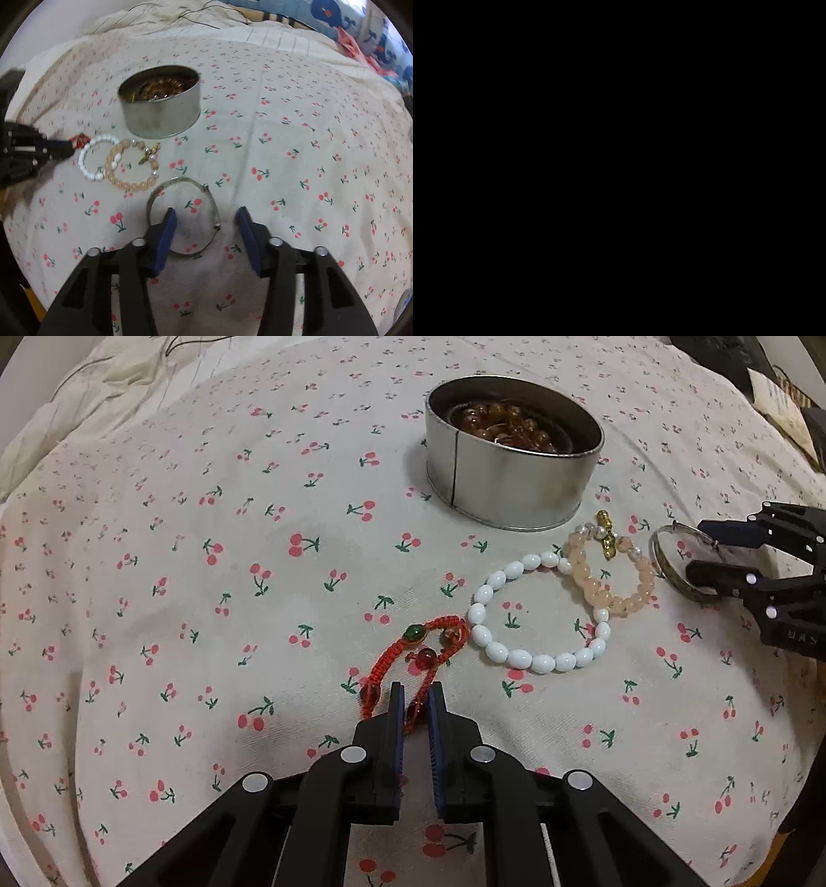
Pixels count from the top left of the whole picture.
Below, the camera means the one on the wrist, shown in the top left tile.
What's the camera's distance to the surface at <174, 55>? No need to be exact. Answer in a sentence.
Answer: The distance from the camera to the surface at <174, 55> is 29 centimetres.
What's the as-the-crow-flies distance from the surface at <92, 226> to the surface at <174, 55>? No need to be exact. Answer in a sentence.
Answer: As the crow flies, the surface at <92, 226> to the surface at <174, 55> is 37 centimetres.
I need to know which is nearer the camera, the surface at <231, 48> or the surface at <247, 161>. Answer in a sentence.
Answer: Of the surface at <231, 48> and the surface at <247, 161>, the lower depth value goes to the surface at <247, 161>.
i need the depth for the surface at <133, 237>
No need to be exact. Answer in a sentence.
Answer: Judging by eye, the surface at <133, 237> is 11 centimetres from the camera.
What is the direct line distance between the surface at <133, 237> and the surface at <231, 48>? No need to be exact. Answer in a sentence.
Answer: The real-world distance between the surface at <133, 237> and the surface at <231, 48> is approximately 44 centimetres.
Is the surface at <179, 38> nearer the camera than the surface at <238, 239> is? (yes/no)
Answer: no
